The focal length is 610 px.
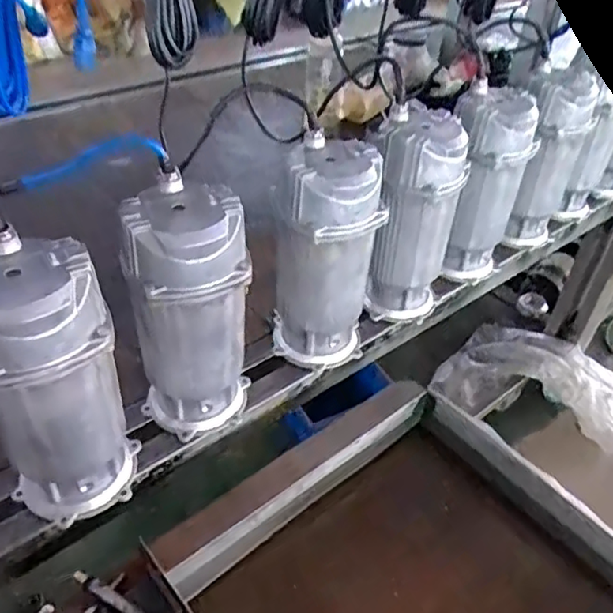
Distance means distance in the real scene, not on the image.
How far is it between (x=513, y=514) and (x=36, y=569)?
0.574 meters

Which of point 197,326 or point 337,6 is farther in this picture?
point 337,6

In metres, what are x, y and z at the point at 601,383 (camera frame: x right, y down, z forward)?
(0.860, 0.224, 1.773)

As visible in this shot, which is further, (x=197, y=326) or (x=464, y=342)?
(x=464, y=342)

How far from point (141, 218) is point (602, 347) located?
6.773 feet

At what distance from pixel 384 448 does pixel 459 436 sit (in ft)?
0.359

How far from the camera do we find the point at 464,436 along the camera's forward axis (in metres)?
0.821

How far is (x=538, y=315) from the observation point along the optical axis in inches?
79.49

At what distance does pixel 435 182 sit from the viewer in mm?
787

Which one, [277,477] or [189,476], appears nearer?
[277,477]

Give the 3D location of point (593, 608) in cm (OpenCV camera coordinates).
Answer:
(33.6, 35.3, 71.1)

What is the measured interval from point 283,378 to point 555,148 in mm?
593

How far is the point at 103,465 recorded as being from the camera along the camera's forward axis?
0.655 m

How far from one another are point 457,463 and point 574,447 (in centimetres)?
118.1

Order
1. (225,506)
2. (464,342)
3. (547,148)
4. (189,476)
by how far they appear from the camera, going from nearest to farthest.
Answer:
(225,506), (189,476), (547,148), (464,342)

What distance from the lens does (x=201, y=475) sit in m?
0.805

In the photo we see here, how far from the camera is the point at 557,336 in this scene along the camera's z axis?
1.817 meters

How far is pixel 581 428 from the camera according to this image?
5.909 feet

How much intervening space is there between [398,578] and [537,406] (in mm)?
1275

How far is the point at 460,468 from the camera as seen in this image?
81.2 cm

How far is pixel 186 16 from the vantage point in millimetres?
869

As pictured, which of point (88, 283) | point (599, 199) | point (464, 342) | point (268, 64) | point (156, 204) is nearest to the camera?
point (88, 283)

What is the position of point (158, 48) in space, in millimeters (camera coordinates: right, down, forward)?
(-202, -352, 830)
